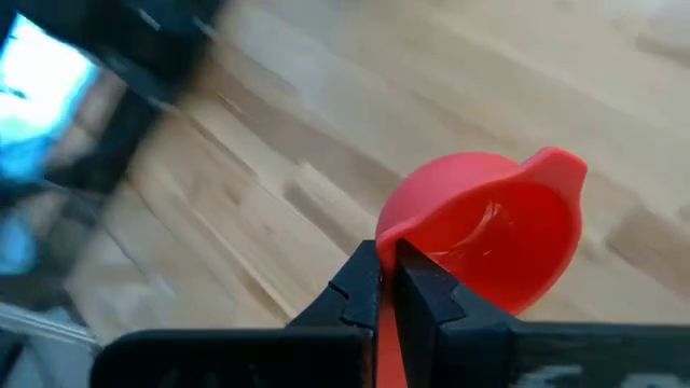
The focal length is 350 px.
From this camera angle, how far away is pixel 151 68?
16.27 inches

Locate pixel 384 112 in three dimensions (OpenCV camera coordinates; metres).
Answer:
(0.031, -0.079, 0.332)

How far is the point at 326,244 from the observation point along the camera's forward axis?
1.123 ft

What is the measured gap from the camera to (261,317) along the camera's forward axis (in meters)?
0.363

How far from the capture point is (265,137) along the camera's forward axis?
386mm

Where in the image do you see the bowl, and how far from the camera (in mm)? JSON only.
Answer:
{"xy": [486, 233], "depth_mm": 133}

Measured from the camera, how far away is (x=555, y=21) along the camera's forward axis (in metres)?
0.280

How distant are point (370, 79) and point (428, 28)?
0.070 m

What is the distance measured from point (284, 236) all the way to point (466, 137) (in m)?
0.202

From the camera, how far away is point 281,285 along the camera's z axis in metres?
0.358

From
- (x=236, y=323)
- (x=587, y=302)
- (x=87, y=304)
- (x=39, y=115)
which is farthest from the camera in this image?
(x=39, y=115)

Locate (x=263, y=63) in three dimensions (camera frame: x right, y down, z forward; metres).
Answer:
(-0.101, -0.152, 0.399)

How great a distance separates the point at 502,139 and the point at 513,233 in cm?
18.1

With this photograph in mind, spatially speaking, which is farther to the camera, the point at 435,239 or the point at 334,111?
the point at 334,111

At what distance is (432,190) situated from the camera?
10.1 cm

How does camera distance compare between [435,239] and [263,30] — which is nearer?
[435,239]

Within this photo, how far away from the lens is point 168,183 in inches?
17.29

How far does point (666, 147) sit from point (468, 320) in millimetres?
278
